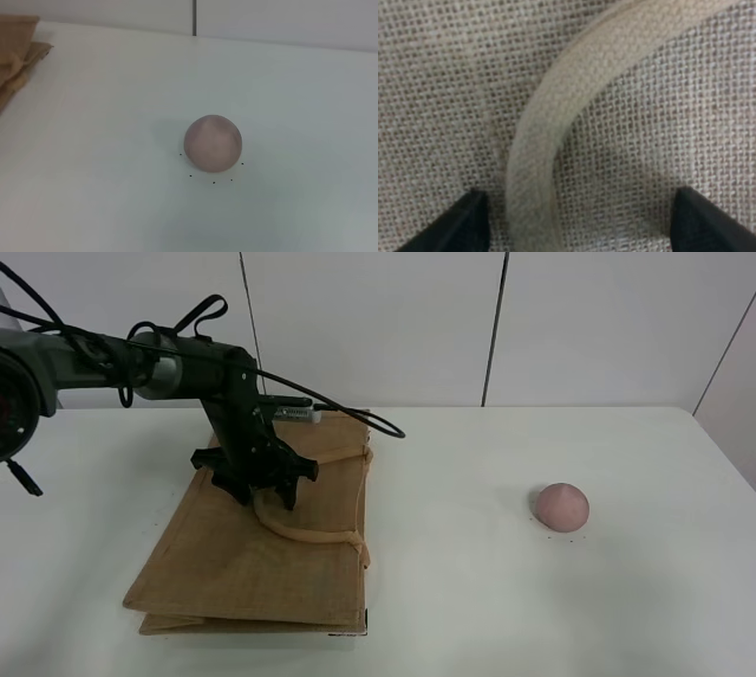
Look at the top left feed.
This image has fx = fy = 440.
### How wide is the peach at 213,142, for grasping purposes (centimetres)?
Roughly 6.6 centimetres

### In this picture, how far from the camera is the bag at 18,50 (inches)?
Roughly 24.2 inches

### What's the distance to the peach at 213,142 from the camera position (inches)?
Roughly 18.7 inches

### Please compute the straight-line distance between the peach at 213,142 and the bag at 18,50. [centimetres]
Roughly 33.9 centimetres

